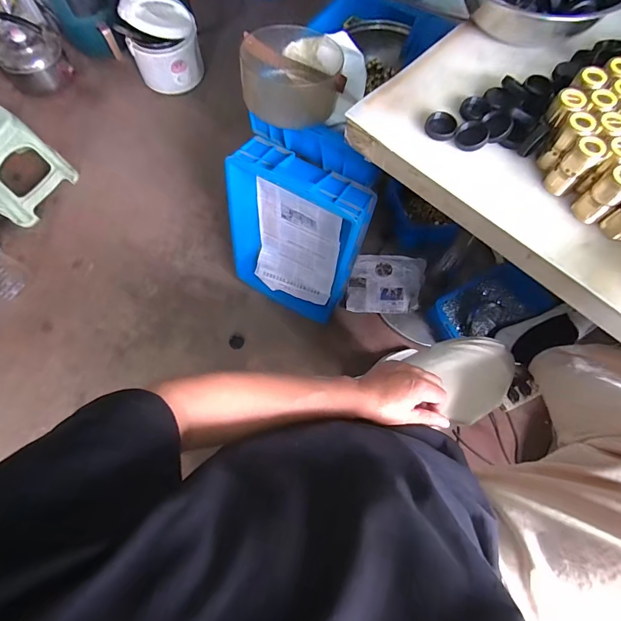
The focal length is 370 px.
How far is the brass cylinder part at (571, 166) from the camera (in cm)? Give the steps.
Edge pixels: (546, 190), (603, 140)
Real size: about 10.0 cm
Size in the image = sqrt((603 - 546)^2 + (190 - 140)^2) = 76 px
Distance from the camera = focal length * real size / size in the image = 370 * 10.0 / 76 = 48.7 cm
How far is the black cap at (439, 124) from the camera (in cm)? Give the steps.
Edge pixels: (424, 126), (458, 126)
Real size: about 5.0 cm
Size in the image = 458 - 424 = 34 px
Distance from the camera = focal length * real size / size in the image = 370 * 5.0 / 34 = 54.4 cm
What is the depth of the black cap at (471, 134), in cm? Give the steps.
Edge pixels: (454, 137), (489, 137)
Real size: about 5.0 cm
Size in the image = 489 - 454 = 35 px
Distance from the camera = focal length * real size / size in the image = 370 * 5.0 / 35 = 52.9 cm
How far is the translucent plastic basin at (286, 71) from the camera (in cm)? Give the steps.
Edge pixels: (241, 81), (346, 81)
Real size: about 22.5 cm
Size in the image = 346 - 241 = 105 px
Distance from the camera = focal length * real size / size in the image = 370 * 22.5 / 105 = 79.3 cm
